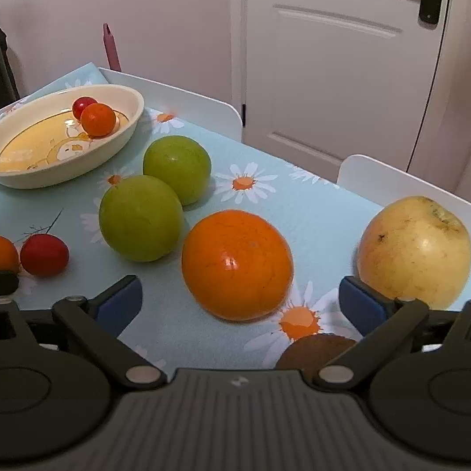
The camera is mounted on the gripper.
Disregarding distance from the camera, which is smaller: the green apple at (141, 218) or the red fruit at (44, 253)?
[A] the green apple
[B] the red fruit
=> [B]
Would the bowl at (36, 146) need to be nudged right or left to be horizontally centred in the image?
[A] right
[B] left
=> [A]
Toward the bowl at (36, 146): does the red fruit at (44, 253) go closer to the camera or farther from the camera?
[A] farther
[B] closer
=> [A]
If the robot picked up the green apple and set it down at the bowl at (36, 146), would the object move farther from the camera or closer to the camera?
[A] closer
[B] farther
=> [B]
